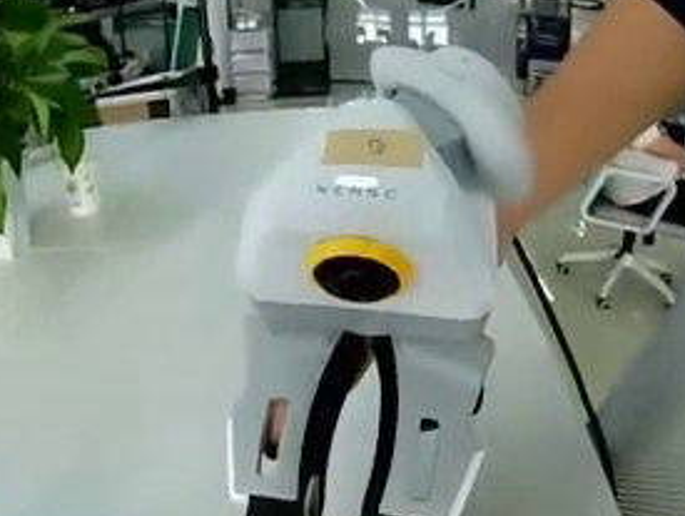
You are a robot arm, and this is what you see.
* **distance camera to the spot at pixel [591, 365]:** 63.3 in
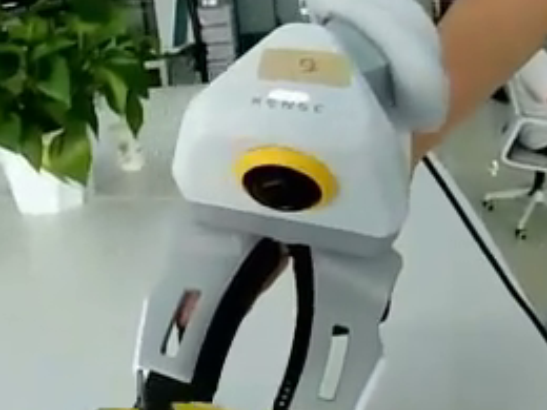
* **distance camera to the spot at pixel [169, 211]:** 23.6 in
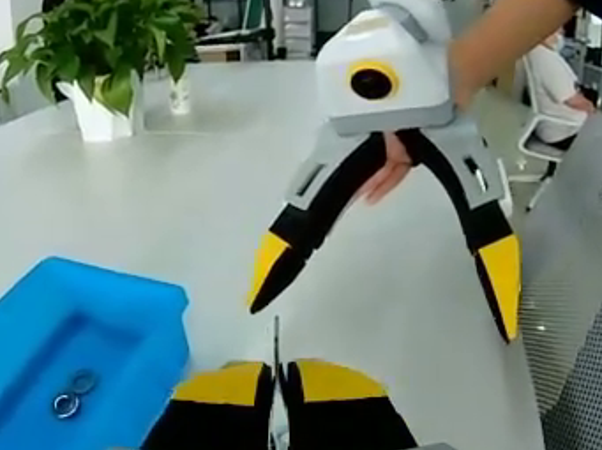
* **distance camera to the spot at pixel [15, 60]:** 17.2 in
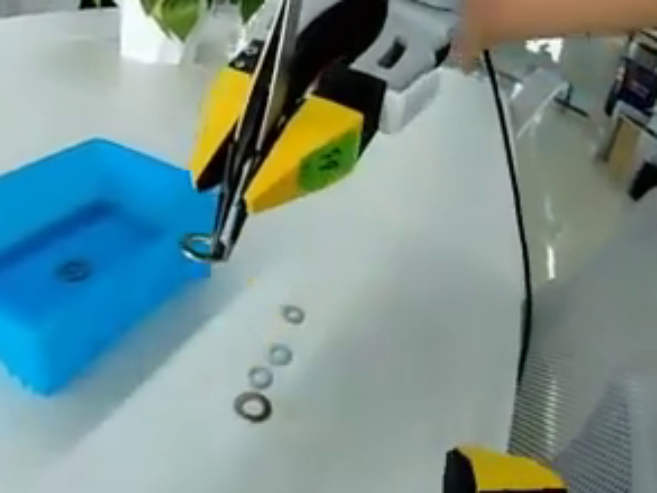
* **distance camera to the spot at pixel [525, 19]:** 10.2 in
